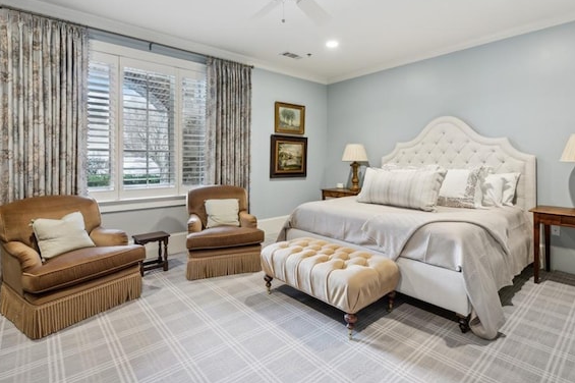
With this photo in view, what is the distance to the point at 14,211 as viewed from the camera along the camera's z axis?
8.67 feet

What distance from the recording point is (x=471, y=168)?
3.73m

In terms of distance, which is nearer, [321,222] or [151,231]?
[321,222]

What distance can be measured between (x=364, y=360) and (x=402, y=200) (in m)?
1.82

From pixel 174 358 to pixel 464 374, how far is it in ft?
5.81

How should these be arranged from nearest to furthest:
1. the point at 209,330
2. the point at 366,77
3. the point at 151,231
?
the point at 209,330, the point at 151,231, the point at 366,77

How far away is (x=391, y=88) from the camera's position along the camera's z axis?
4.96 metres

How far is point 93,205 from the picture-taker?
314cm

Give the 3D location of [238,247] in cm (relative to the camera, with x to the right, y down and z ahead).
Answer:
(-55, 62, 348)

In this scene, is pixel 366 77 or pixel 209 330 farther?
pixel 366 77

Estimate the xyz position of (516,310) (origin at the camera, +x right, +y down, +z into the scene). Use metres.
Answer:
(1.92, 1.00, 2.65)

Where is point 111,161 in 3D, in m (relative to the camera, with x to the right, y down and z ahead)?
(-2.08, -0.36, 3.64)

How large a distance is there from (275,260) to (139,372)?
1267 mm

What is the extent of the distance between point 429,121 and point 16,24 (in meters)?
4.96

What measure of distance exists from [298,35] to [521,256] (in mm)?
3490

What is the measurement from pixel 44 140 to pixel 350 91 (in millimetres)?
4542

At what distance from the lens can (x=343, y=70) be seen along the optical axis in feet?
17.7

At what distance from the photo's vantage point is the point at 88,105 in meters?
3.42

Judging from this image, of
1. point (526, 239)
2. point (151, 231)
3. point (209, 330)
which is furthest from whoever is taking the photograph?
point (151, 231)

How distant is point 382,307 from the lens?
107 inches

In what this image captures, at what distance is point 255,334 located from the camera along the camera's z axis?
2.28 meters

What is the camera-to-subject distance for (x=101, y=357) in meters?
2.01

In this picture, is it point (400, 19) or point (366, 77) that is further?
point (366, 77)
